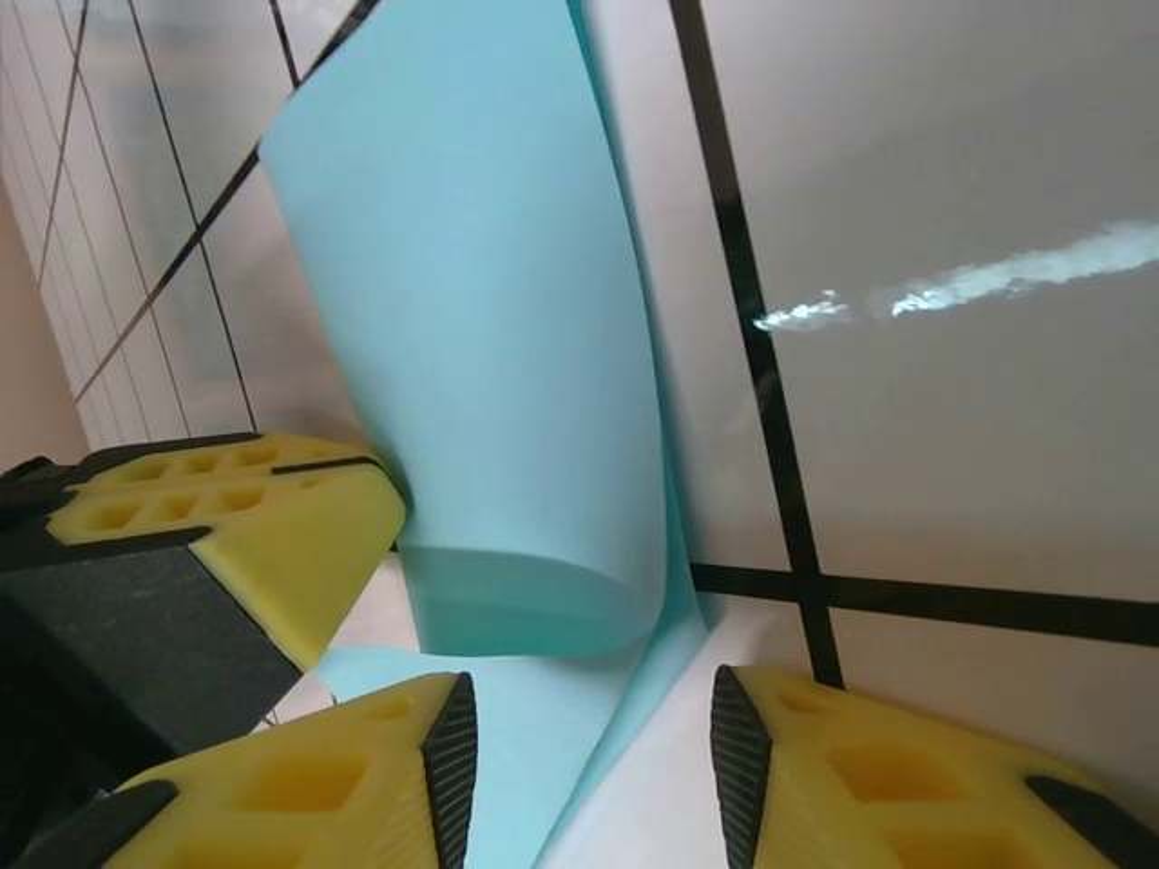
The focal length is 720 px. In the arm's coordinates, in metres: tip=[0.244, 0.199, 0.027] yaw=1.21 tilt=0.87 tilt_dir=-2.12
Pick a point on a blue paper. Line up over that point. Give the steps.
Blue paper: pixel (440, 167)
Where the gripper would land: (682, 654)
Offset right in the picture ≈ -0.051 m
Offset up in the picture ≈ 0.068 m
Picture right, in the arm's axes = (cos(yaw), sin(yaw)) = (cos(1.21), sin(1.21)) = (0.353, 0.936)
Picture up, in the arm's axes = (-sin(yaw), cos(yaw)) = (-0.936, 0.353)
Move = offset right × picture right + offset up × picture up = -0.051 × (0.353, 0.936) + 0.068 × (-0.936, 0.353) = (-0.082, -0.024) m
New position = tip + move = (0.244, 0.199) + (-0.082, -0.024) = (0.162, 0.175) m
Length of the move = √((-0.082)² + (-0.024)²) = 0.085 m
Lined up before the move (within 0.02 m)? 0.085 ≥ 0.02, so no
